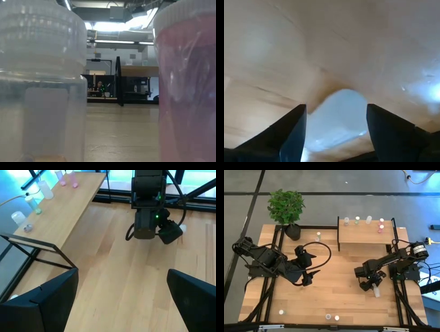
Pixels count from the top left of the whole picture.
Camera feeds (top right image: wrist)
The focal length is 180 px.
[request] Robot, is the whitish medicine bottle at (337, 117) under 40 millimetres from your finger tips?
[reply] Yes
